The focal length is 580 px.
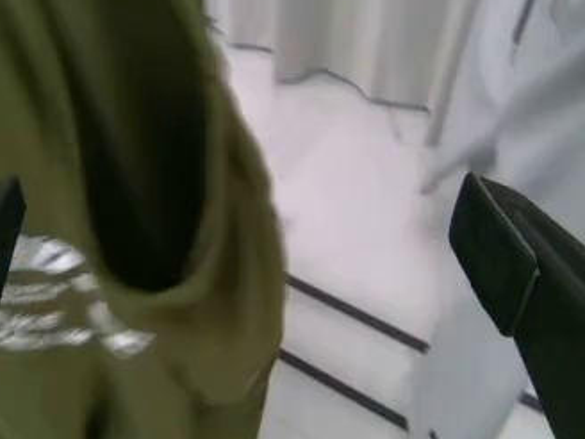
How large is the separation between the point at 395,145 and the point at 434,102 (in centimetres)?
13.0

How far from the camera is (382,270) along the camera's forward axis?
47.43 inches

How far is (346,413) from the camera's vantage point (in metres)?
1.021

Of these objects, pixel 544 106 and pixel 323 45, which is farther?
pixel 323 45

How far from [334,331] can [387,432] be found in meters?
0.199

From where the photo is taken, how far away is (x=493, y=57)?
0.546 meters

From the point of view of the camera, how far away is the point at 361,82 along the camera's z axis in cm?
151.2

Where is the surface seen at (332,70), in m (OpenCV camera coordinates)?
(0.098, -0.393, 1.552)

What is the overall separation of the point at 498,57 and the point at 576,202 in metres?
0.158

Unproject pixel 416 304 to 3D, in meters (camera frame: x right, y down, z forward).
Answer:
(0.229, 0.162, 1.158)

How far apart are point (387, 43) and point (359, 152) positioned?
0.257 meters

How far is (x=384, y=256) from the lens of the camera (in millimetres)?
1227

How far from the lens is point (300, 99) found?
4.984 ft

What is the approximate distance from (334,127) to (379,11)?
0.940ft

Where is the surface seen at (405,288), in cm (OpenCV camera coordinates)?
(21.3, 13.5, 118.0)

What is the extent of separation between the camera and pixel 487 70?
0.553 m

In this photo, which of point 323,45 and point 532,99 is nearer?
point 532,99

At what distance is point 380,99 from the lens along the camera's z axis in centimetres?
149.0

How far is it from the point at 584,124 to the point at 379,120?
1067 mm

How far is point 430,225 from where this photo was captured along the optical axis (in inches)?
50.15
